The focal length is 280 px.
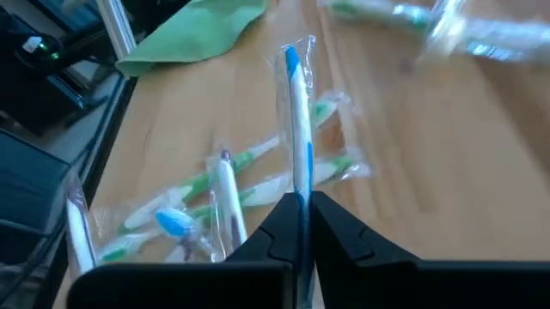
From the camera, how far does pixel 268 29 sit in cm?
28.5

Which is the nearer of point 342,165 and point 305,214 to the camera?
point 305,214

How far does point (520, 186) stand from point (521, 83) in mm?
66

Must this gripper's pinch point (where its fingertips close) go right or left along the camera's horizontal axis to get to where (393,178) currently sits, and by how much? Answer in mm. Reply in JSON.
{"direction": "right", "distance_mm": 52}

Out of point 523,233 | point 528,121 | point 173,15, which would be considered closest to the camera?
point 523,233

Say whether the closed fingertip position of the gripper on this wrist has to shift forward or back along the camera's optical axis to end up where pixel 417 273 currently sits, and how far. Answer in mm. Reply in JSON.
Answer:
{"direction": "back", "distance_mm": 74}

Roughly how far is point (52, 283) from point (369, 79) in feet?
0.926

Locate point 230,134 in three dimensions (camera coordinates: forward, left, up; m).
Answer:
(0.224, 0.040, 0.016)

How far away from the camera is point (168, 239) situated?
190 mm

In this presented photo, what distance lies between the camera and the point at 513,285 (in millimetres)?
35

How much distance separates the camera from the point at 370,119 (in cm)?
18.2

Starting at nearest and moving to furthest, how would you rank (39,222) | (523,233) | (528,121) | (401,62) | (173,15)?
(523,233), (528,121), (401,62), (173,15), (39,222)

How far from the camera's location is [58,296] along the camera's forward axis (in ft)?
0.665

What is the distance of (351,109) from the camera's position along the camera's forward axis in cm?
19.2

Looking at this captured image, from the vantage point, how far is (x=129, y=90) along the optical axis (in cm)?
33.0

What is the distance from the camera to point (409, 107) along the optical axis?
6.91 inches

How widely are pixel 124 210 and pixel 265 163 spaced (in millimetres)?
126

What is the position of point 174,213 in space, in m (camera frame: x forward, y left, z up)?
(0.181, 0.069, -0.038)

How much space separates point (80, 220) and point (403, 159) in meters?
0.220

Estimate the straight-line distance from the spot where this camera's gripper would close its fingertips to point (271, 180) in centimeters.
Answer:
7.7

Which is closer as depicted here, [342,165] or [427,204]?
[427,204]

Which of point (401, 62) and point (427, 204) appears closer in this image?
point (427, 204)

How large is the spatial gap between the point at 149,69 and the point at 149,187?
0.176 meters

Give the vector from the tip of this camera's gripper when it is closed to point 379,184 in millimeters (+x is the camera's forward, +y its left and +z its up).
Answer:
(47, -45, 1)

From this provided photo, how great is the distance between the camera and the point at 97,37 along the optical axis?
17.00 inches

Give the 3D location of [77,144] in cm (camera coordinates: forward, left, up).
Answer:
(200.4, 147.7, 7.1)

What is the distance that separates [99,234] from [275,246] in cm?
21.6
